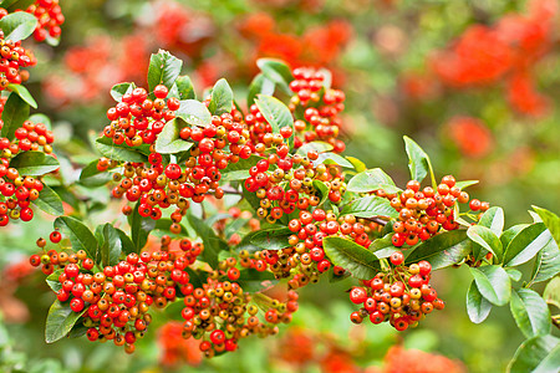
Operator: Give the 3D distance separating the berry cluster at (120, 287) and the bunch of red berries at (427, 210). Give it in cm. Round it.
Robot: About 16 cm
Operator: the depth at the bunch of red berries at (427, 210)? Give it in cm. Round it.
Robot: About 39 cm
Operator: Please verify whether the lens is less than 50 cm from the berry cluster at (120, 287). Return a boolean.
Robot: True
